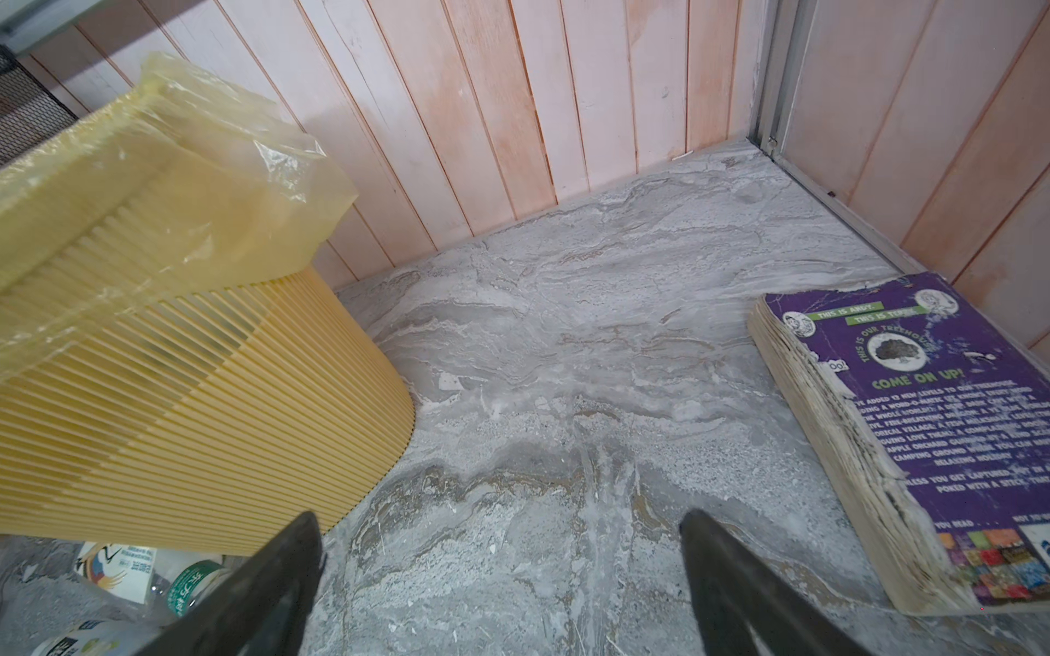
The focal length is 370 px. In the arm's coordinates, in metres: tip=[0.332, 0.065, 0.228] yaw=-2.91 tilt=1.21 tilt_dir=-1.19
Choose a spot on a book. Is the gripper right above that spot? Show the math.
Book: pixel (916, 397)
Spot straight below the gripper: (608, 610)
Error right in the image ~ 0.216 m
Error up in the image ~ 0.094 m
Image right, in the arm's axes = (cos(yaw), sin(yaw)) = (cos(-2.91), sin(-2.91)) = (-0.973, -0.230)
Image up, in the arm's axes = (-sin(yaw), cos(yaw)) = (0.230, -0.973)
Move = error right * image right + error up * image up = 0.216 * (-0.973, -0.230) + 0.094 * (0.230, -0.973) = (-0.189, -0.141) m
New position = tip + move = (0.332, 0.065) + (-0.189, -0.141) = (0.143, -0.076) m
Length of the move = sqrt((-0.189)**2 + (-0.141)**2) = 0.236 m
Lined up (within 0.02 m)? 0.236 >= 0.02, so no
